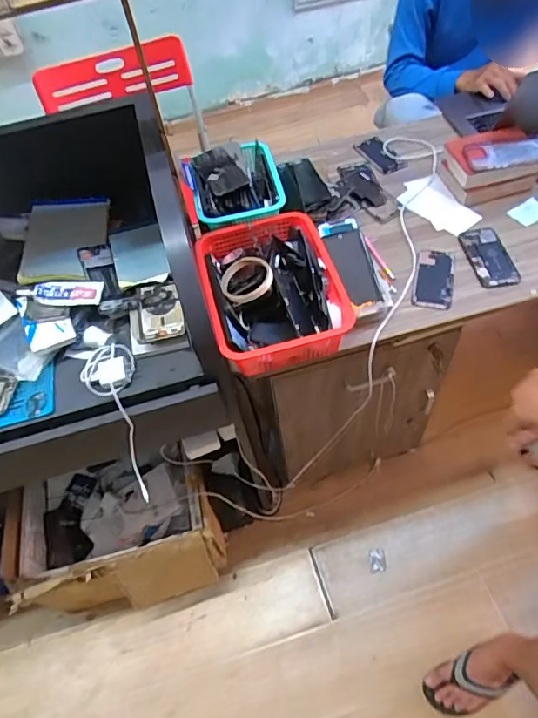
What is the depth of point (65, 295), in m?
0.858
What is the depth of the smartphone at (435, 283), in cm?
92.0
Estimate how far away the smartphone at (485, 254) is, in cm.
93.6
